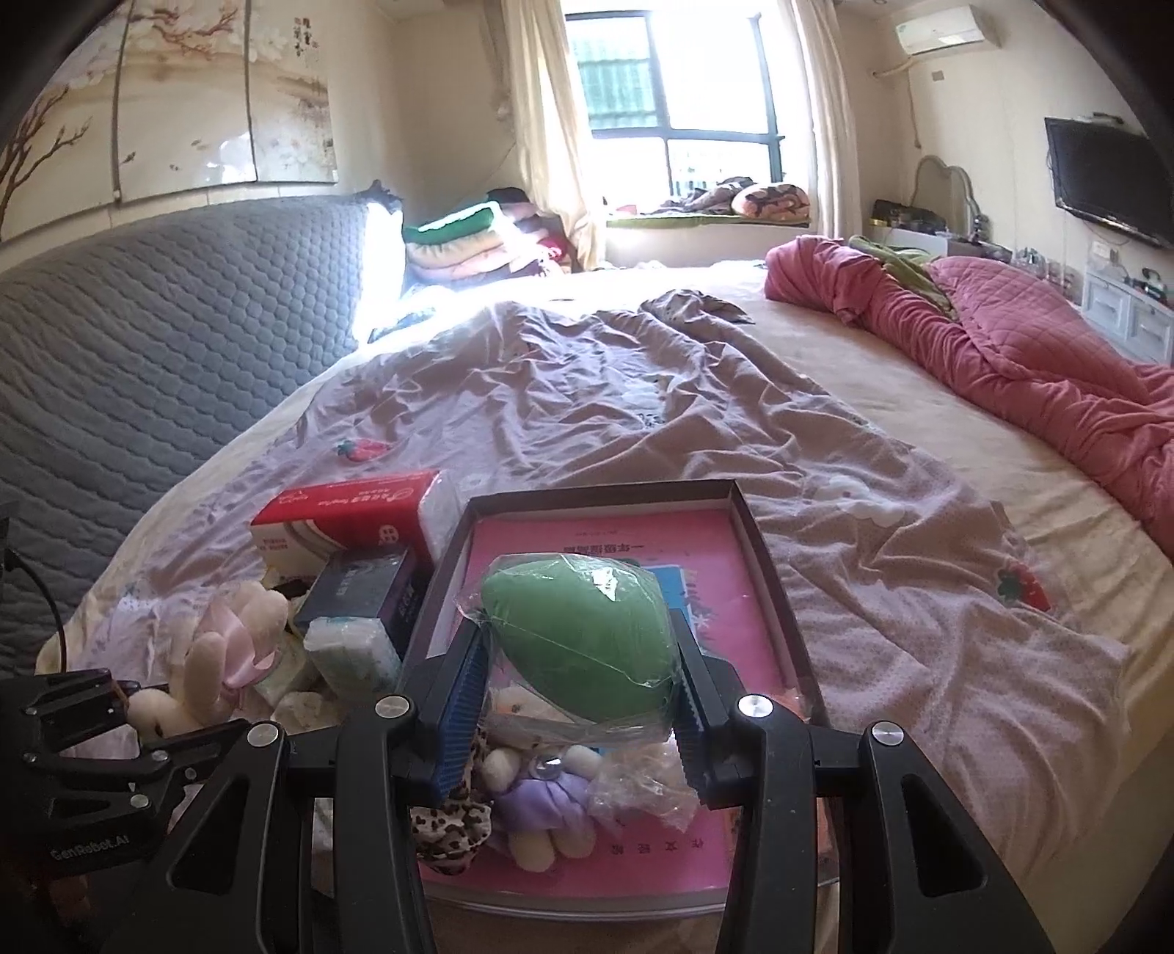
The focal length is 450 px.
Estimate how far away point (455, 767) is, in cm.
7.3
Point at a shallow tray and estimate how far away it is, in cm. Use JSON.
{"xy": [730, 568], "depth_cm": 31.4}
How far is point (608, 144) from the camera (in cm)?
266.2
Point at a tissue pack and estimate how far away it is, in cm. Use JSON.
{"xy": [353, 654], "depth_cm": 21.8}
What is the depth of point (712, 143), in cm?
259.4
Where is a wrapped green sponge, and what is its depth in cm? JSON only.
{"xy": [580, 635], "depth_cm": 9.7}
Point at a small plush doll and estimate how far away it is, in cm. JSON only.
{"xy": [544, 800], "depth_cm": 16.8}
